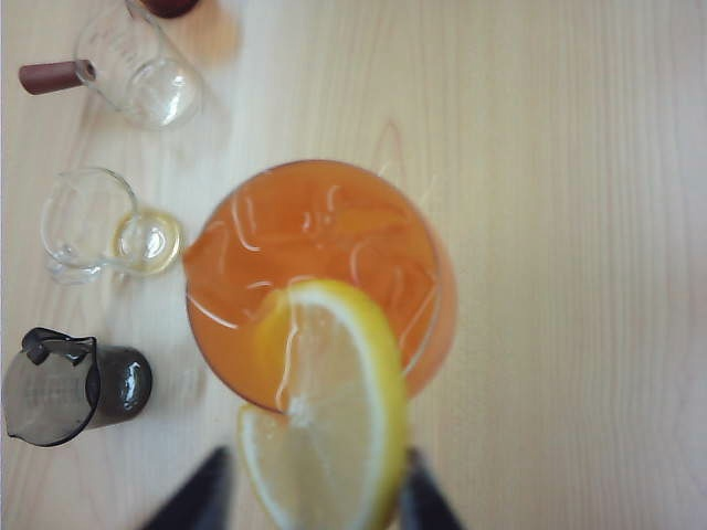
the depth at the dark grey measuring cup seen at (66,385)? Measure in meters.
approx. 0.305 meters

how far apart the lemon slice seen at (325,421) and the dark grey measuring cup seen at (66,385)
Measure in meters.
approx. 0.258 meters

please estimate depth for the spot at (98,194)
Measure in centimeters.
approx. 36.2 centimeters

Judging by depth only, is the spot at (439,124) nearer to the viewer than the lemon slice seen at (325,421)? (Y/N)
N

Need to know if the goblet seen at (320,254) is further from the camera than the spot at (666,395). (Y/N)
N

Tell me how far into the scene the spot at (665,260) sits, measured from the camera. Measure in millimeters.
approx. 304 millimeters

